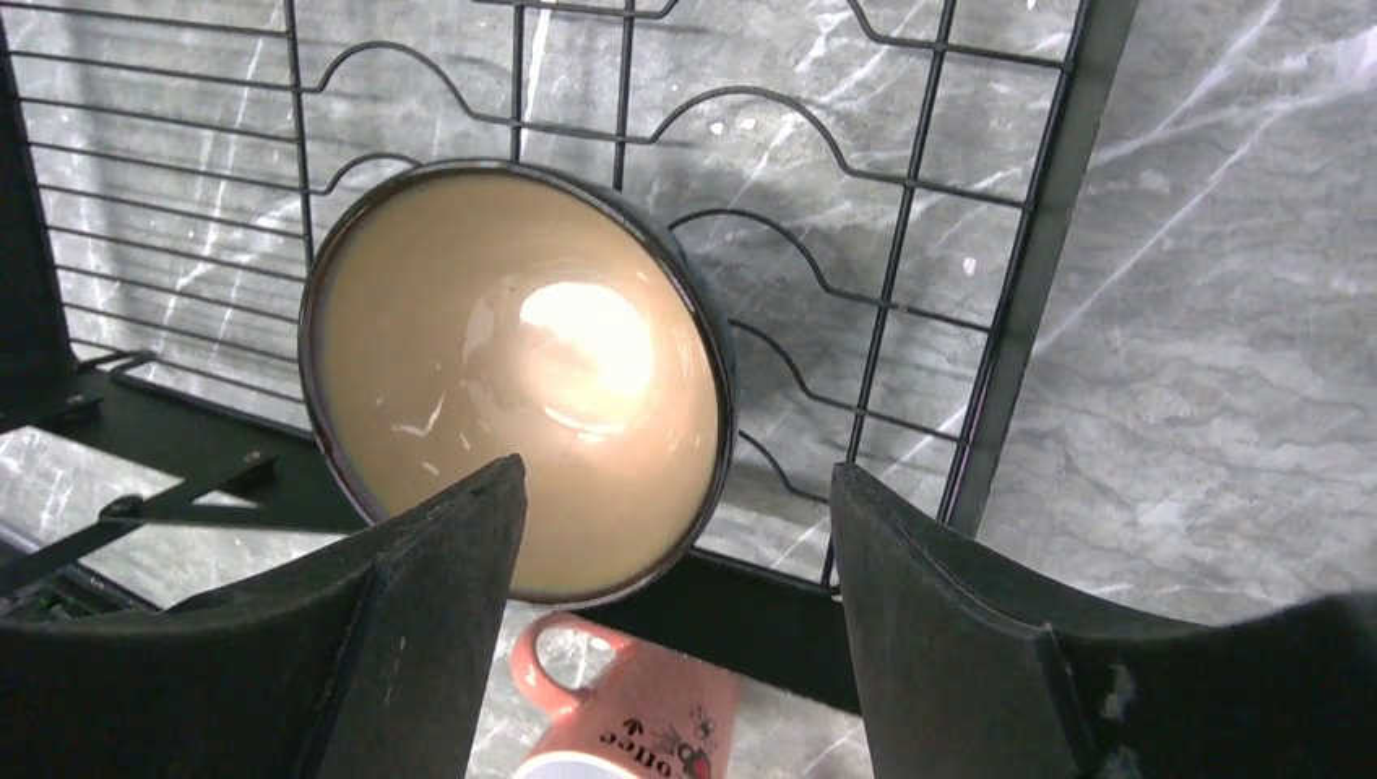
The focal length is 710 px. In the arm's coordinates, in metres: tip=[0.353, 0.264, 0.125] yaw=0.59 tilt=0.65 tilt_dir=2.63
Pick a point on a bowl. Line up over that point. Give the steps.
Bowl: pixel (520, 422)
Spot straight below the gripper: (712, 432)
Error right in the picture ≈ -0.076 m
Error up in the picture ≈ -0.018 m
Picture right, in the arm's axes = (cos(yaw), sin(yaw)) = (cos(0.59), sin(0.59)) = (0.831, 0.556)
Picture up, in the arm's axes = (-sin(yaw), cos(yaw)) = (-0.556, 0.831)
Move = error right × picture right + error up × picture up = -0.076 × (0.831, 0.556) + (-0.018) × (-0.556, 0.831) = (-0.053, -0.057) m
Target = tip + move = (0.353, 0.264) + (-0.053, -0.057) = (0.300, 0.207) m
Distance to move = √((-0.053)² + (-0.057)²) = 0.078 m
Lined up before moving (within 0.02 m)? 0.078 ≥ 0.02, so no
